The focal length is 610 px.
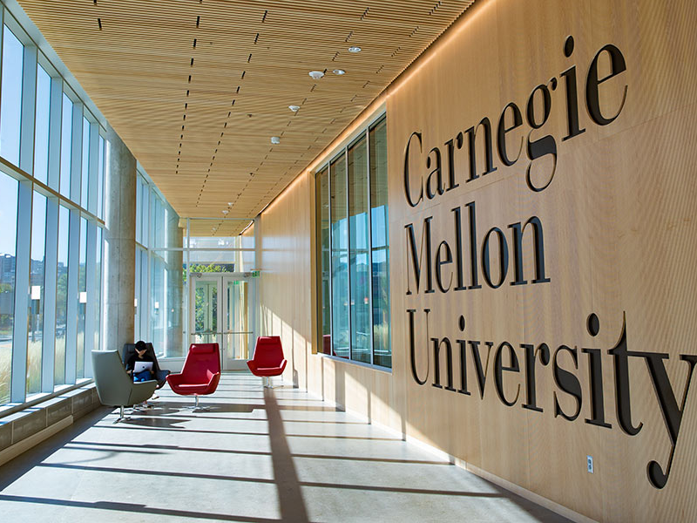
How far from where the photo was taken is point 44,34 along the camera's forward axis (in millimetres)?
5525

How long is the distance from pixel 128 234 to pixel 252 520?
26.6 feet

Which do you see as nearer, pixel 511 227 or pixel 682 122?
pixel 682 122

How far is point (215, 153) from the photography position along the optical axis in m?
9.92

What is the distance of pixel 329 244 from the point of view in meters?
10.4

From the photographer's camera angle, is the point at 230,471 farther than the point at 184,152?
No

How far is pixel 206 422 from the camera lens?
27.6 ft

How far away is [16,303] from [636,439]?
21.5 feet

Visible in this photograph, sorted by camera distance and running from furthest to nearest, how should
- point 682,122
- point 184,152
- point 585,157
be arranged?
point 184,152 > point 585,157 > point 682,122

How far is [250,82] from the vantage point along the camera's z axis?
6843mm

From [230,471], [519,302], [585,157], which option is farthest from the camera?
[230,471]

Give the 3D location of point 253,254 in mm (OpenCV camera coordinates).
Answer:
(-2663, -183, 17170)

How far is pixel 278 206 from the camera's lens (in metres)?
14.4

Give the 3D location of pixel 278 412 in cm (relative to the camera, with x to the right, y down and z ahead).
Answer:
(-105, 227, 913)

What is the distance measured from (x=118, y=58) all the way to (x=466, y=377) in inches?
181

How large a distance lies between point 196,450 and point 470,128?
174 inches

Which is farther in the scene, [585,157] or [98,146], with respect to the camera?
[98,146]

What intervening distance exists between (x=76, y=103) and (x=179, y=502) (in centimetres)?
697

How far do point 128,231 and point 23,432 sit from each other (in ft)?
17.1

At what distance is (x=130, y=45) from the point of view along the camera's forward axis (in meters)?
5.78

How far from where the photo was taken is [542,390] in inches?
174

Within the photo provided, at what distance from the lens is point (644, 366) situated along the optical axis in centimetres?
350

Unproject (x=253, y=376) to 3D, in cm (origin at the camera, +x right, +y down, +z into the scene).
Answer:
(-233, 280, 1486)
